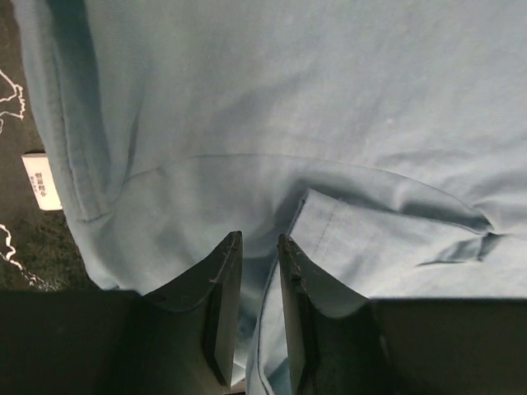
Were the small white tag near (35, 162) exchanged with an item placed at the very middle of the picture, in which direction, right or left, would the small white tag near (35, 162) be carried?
right
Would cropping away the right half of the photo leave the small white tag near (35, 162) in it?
yes
